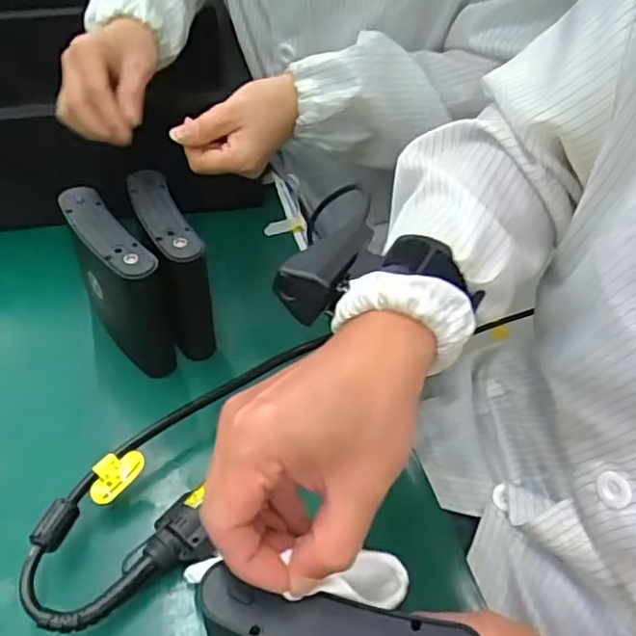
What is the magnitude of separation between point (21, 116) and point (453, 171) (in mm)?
430

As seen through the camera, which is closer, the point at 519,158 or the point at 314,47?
the point at 519,158

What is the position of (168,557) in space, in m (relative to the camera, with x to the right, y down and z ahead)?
(-0.090, 0.144, 0.380)

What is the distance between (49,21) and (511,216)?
669 millimetres

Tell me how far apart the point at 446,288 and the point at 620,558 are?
0.626 feet

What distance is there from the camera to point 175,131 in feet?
1.518

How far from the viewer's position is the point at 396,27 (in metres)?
0.496

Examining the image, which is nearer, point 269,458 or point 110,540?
point 269,458

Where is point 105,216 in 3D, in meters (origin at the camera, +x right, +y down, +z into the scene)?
(-0.162, -0.078, 0.481)

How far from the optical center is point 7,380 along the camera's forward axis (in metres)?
0.515

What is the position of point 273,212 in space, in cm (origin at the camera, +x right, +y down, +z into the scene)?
(-4.8, -11.3, 67.7)

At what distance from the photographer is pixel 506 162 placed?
0.357 m

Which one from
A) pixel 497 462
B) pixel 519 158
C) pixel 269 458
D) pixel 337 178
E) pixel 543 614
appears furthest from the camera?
pixel 337 178

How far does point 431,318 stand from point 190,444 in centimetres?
24.9

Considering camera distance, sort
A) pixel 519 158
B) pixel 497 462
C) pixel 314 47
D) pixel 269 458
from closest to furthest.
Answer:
pixel 269 458 < pixel 519 158 < pixel 497 462 < pixel 314 47

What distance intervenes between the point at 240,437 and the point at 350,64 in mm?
318

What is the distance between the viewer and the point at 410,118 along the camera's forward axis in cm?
49.5

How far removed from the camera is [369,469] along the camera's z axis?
26.9cm

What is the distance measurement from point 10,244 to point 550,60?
21.38 inches

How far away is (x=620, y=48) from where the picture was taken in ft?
0.989

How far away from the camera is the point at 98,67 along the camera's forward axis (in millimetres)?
465

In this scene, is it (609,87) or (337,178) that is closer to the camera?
(609,87)

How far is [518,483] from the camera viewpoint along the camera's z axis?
45.0 centimetres
